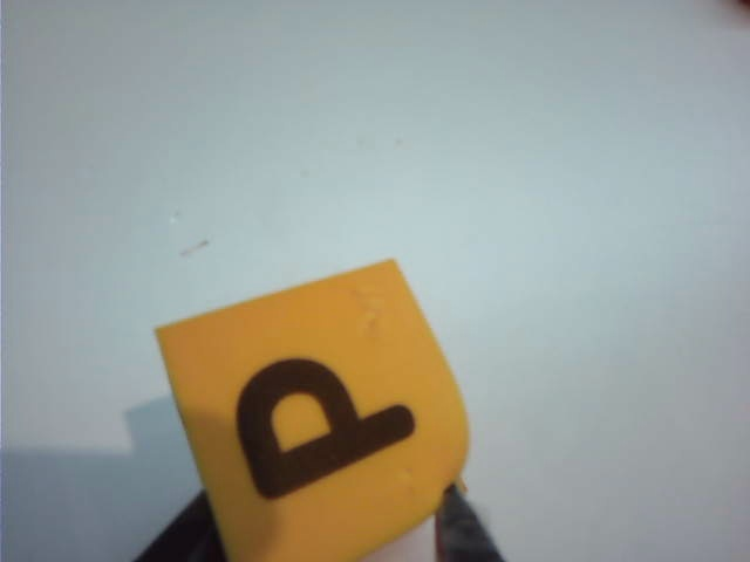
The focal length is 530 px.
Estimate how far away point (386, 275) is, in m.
0.11
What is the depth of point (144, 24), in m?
0.30
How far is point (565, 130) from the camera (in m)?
0.36
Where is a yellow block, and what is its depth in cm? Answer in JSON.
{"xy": [321, 409], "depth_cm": 9.8}
